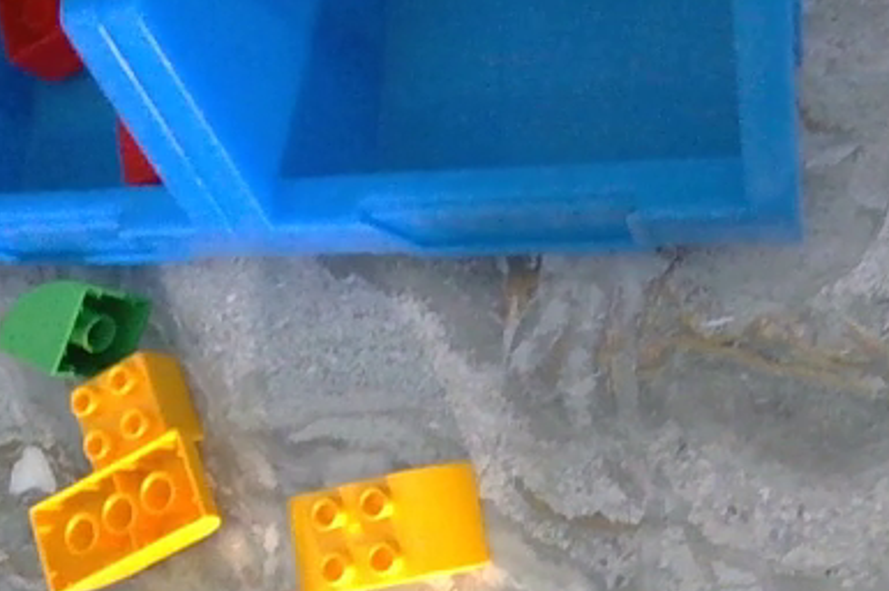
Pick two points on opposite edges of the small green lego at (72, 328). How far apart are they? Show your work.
True size ≈ 3.2 cm
Opposite edges: (65, 375), (80, 281)
Size in pixels = √((80 - 65)² + (375 - 281)²) = 95 px
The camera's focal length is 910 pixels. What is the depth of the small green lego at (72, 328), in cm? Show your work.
Distance = focal length · true size / size in pixels = 910 · 3.2 / 95 = 30.7 cm
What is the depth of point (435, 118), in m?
0.30
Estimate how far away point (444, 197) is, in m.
0.23
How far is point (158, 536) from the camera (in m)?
0.28
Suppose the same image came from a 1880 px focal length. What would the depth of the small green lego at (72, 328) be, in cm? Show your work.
Distance = focal length · true size / size in pixels = 1880 · 3.2 / 95 = 63.3 cm
